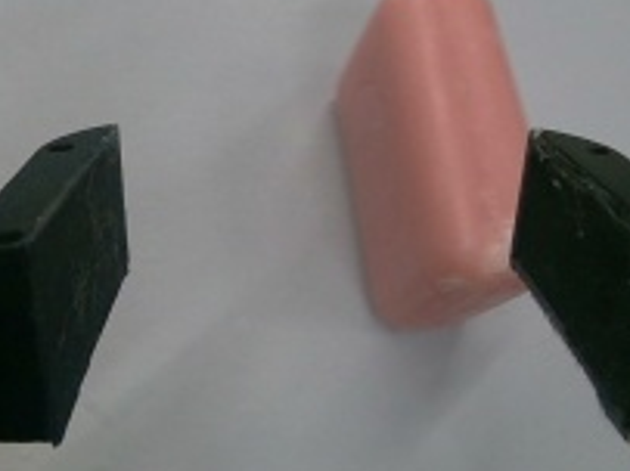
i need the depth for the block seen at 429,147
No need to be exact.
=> 6 in
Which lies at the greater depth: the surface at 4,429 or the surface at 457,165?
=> the surface at 457,165
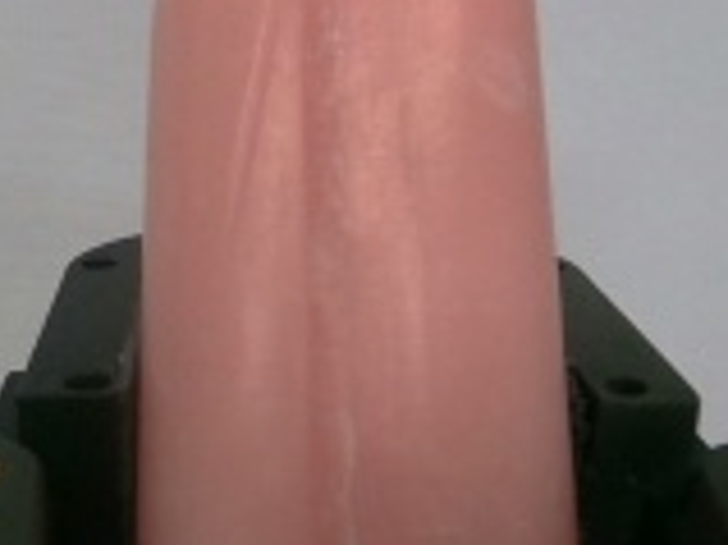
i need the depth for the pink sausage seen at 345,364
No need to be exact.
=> 3 in
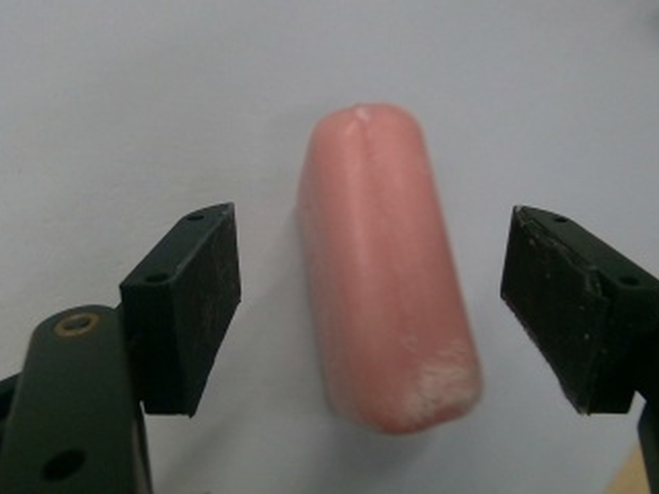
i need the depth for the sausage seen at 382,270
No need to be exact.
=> 4 in
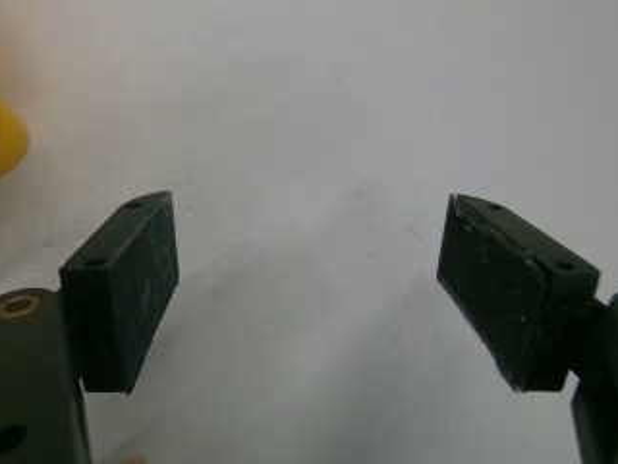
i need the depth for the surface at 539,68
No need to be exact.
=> 7 in
